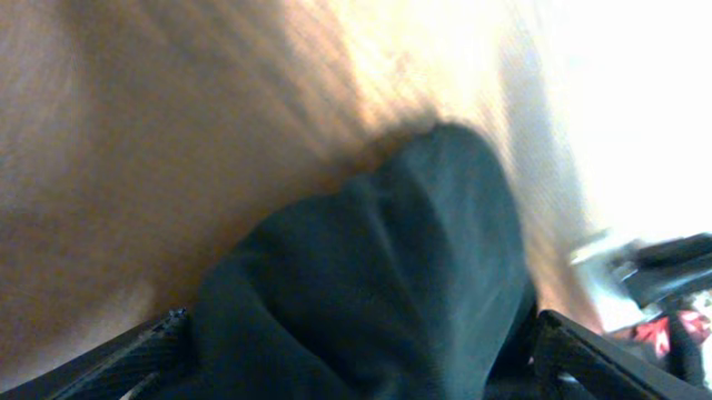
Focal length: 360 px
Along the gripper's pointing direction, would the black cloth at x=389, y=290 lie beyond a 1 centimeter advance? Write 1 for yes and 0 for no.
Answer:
1
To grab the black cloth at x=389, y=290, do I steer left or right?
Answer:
right
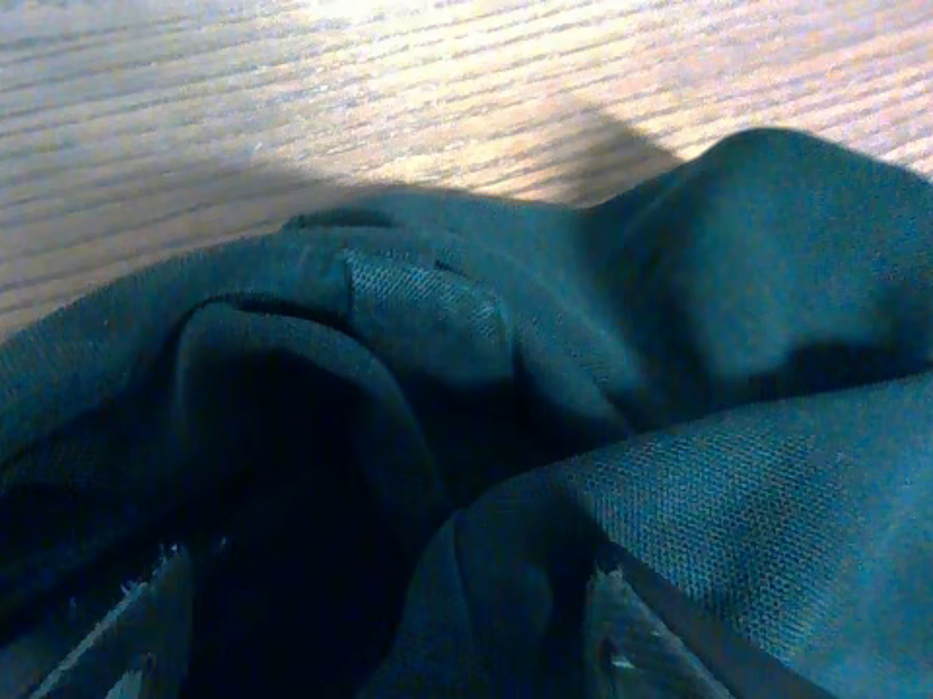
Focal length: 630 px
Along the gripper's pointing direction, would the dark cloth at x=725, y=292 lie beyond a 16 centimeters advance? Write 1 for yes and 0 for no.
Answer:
0
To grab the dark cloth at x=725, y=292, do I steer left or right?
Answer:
right
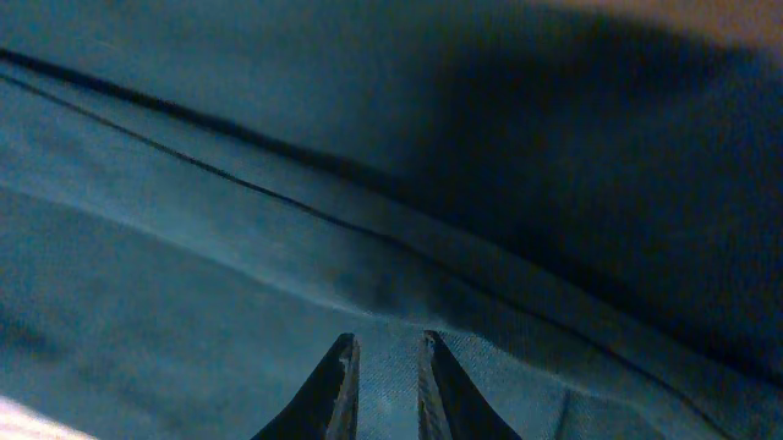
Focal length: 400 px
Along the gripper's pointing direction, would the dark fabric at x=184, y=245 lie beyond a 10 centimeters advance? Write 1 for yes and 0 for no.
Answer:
0
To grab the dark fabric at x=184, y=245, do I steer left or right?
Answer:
left
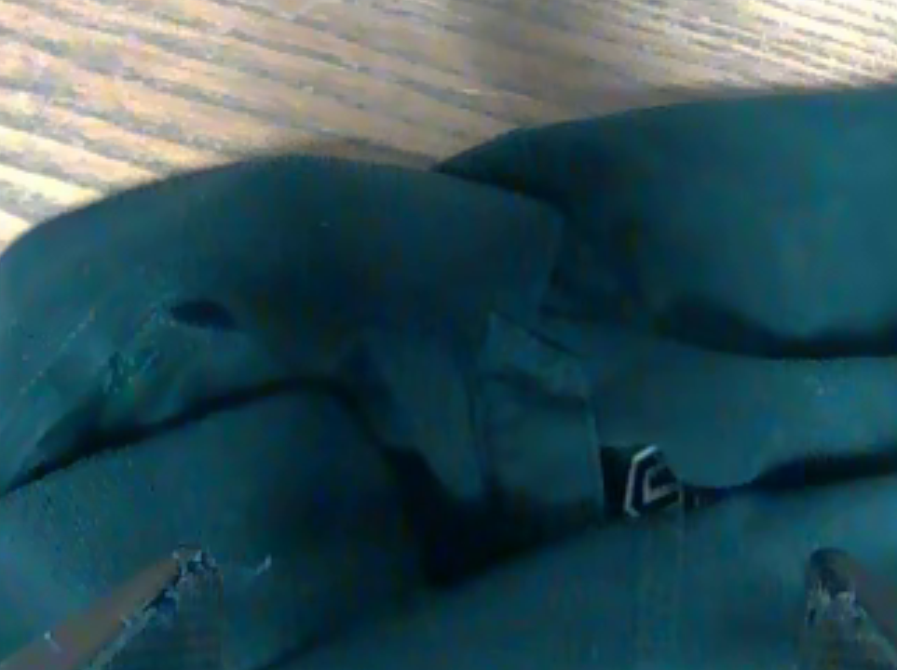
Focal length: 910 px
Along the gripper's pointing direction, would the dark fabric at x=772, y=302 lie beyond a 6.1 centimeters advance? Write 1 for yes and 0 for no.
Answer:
1
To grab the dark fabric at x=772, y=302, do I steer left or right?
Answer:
right
